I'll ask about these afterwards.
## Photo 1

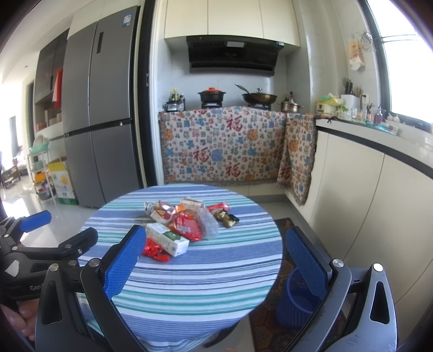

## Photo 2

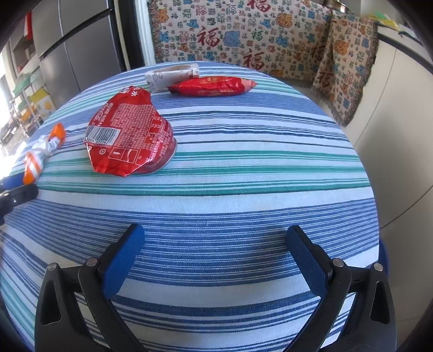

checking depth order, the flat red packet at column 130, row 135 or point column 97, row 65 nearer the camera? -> The flat red packet at column 130, row 135.
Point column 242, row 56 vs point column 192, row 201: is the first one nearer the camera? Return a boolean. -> False
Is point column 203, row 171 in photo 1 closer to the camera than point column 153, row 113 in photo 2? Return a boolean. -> False
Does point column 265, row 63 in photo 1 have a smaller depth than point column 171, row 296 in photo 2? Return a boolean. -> False
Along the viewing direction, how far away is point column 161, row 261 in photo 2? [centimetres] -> 9.4 centimeters.
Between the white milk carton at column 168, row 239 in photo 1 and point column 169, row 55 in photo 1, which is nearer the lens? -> The white milk carton at column 168, row 239 in photo 1.
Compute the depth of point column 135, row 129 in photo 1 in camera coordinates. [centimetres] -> 109.0 centimeters.
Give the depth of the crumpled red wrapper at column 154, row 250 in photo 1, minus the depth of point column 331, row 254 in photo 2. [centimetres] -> 26.6 centimeters.
